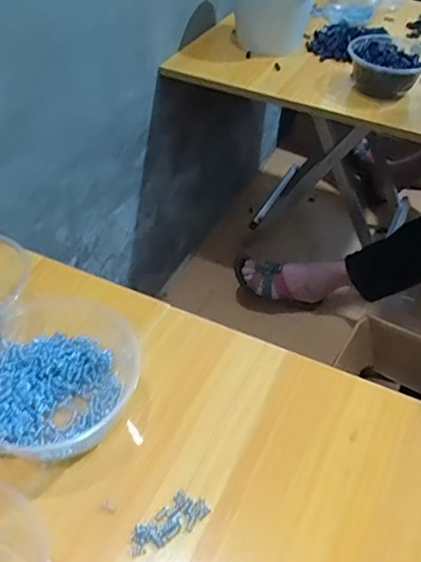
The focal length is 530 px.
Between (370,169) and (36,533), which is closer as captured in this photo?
(36,533)

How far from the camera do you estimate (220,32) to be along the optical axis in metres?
0.992

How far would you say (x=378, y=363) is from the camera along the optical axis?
987 mm

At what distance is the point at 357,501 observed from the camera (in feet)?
1.434

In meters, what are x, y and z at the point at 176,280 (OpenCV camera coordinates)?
(-0.075, -0.001, 1.197)

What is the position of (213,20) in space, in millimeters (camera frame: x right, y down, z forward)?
(6, -500, 1031)

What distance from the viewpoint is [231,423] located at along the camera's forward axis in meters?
0.471

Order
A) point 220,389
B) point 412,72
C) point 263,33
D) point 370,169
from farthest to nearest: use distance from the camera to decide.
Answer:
point 370,169 > point 263,33 > point 412,72 > point 220,389

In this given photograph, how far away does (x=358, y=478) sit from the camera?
0.441m

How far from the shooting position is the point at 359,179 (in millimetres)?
1474

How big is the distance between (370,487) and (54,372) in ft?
0.929

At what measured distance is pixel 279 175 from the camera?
62.64 inches

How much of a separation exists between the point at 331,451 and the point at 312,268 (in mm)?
702

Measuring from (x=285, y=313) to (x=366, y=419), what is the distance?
2.415ft

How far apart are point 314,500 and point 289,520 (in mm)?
26

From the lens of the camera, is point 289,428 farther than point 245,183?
No

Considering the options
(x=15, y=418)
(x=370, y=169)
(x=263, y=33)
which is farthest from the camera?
(x=370, y=169)

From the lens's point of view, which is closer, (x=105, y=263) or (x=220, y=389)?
(x=220, y=389)

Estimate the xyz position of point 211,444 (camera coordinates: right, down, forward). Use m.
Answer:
(0.001, 0.143, 0.464)

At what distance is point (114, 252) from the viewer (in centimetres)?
101.0

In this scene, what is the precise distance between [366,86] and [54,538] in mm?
793

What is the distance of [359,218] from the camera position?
117.1 centimetres

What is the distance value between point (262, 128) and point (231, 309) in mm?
577
